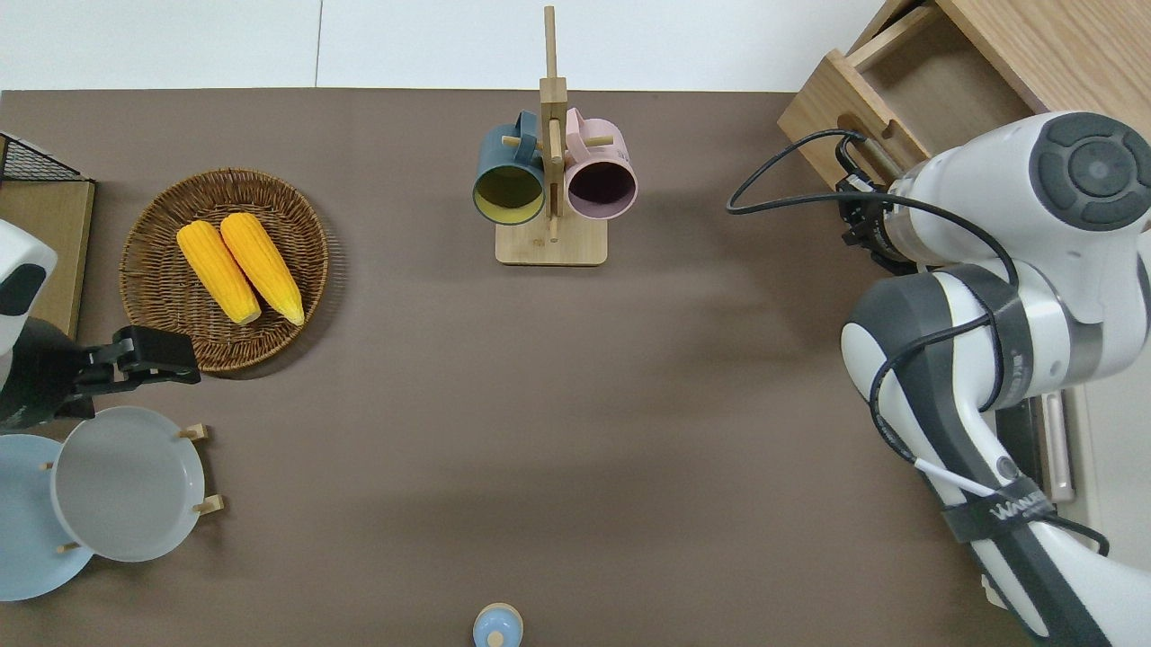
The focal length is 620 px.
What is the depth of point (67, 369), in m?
0.399
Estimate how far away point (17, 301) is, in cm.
34.7
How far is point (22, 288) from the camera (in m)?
0.346
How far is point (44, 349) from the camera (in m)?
0.384
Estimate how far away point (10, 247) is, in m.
0.342
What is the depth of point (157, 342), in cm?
44.7
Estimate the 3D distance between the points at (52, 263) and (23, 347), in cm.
5.7
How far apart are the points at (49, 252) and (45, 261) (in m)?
0.005
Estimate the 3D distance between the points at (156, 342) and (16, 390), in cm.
8.9
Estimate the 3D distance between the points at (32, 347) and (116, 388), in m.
0.077
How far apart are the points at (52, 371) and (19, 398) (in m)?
0.023
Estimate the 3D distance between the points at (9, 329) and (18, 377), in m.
0.036
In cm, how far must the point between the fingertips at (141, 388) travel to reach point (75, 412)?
4.6
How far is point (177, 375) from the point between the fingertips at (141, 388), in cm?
5.7
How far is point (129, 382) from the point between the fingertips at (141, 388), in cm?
7.9
